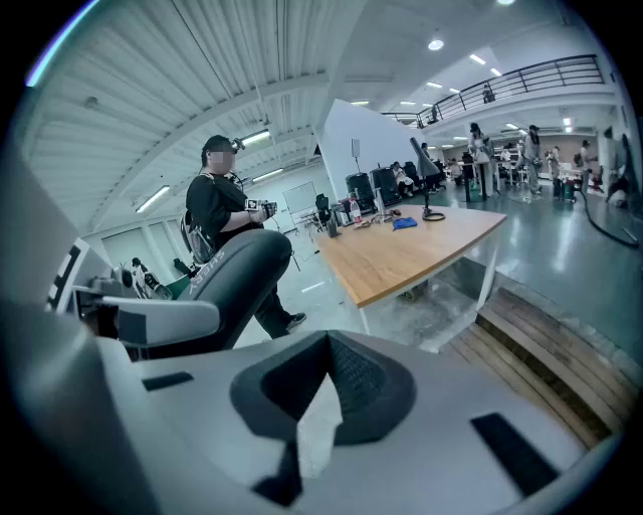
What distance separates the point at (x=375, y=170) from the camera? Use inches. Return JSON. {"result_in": 150.2}
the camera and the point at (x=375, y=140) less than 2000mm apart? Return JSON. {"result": false}
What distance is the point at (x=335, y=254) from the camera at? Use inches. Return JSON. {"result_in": 32.0}
